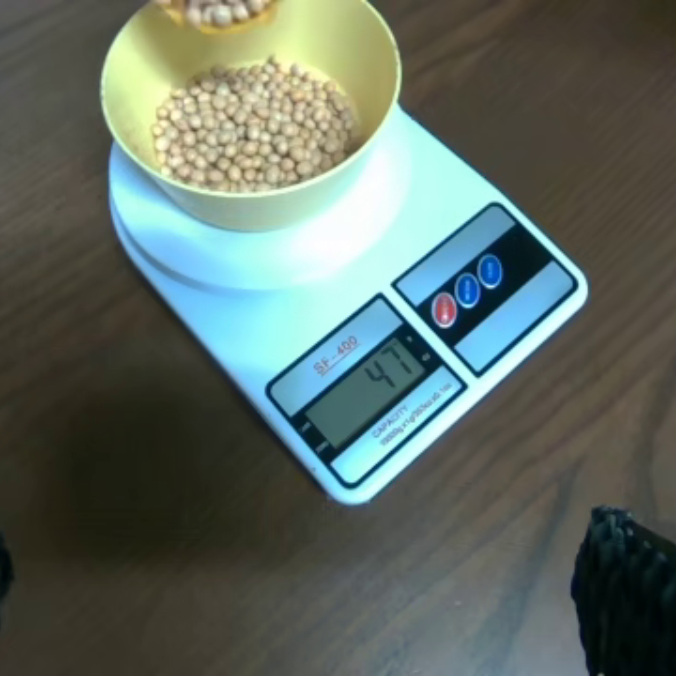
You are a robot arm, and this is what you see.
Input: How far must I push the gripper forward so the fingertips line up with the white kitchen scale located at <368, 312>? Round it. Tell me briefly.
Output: Approx. 17 centimeters.
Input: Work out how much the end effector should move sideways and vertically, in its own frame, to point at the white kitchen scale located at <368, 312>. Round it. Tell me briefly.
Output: The gripper should go 3 centimeters right and 3 centimeters down.
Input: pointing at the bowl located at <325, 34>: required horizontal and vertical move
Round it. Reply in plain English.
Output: 1 centimeter to the right and 7 centimeters up to line up with the bowl located at <325, 34>.
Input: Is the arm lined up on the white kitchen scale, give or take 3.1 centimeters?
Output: no
